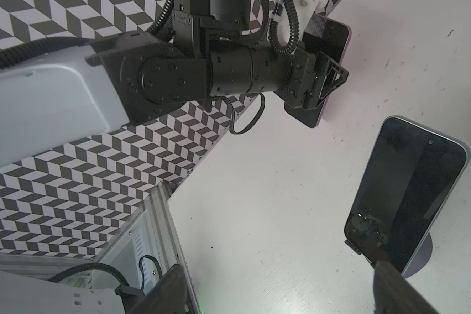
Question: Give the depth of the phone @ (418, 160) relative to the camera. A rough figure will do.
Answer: About 0.20 m.

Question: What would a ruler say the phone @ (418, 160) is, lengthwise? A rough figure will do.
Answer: 0.15 m or so.

